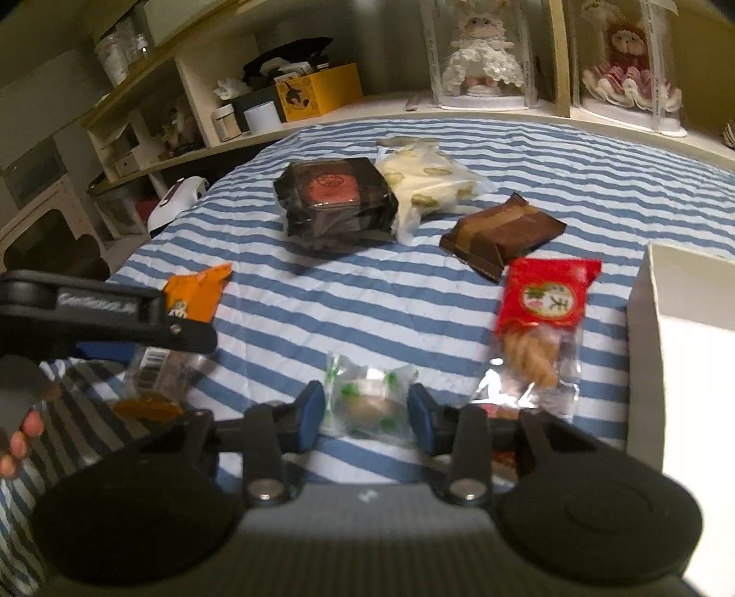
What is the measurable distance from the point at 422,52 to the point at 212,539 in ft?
2.663

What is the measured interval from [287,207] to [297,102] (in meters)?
0.477

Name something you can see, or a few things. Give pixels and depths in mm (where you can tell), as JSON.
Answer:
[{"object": "red label", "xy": [338, 202], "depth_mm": 217}, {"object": "cream packet", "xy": [427, 184], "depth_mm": 242}, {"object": "white open box", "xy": [680, 368]}, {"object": "yellow box", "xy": [322, 92], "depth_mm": 548}, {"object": "brown packet", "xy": [503, 234], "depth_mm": 210}, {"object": "orange packet", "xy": [198, 294], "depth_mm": 215}]

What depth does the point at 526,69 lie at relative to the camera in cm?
35.3

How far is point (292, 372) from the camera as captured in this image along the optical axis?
18.8cm

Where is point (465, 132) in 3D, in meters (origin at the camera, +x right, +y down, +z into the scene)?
(0.117, -0.213, 0.354)

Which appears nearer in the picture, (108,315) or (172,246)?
(108,315)

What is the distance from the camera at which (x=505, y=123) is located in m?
0.359

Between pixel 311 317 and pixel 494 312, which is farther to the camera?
pixel 311 317

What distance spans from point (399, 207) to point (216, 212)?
21.2 cm

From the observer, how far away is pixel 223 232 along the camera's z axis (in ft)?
1.002

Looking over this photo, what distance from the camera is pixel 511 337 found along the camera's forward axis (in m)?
0.154

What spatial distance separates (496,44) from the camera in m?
0.345

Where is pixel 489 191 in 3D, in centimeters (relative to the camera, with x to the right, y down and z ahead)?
(9.3, -9.1, 23.6)

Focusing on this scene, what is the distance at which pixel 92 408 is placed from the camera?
0.181m

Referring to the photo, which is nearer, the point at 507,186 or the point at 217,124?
the point at 507,186

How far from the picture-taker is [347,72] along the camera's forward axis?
23.37 inches

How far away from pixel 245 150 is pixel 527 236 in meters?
0.634
